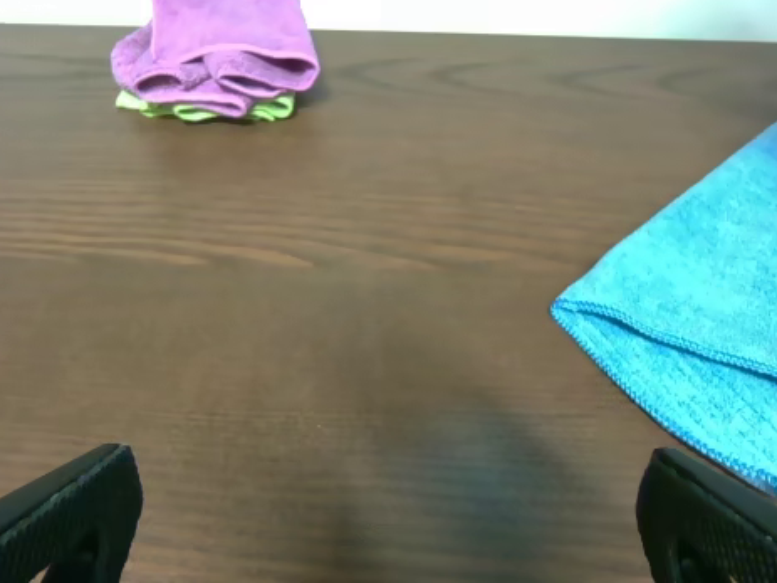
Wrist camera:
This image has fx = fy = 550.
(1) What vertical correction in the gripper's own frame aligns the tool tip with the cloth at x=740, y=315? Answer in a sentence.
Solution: Go 76 millimetres down.
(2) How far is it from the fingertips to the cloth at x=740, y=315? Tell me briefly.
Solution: Estimated at 285 millimetres.
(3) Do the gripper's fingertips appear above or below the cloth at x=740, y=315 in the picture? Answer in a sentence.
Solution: The gripper's fingertips appear below the cloth at x=740, y=315 in the picture.
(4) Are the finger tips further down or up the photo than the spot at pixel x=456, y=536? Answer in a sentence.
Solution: The finger tips are further up in the photo.
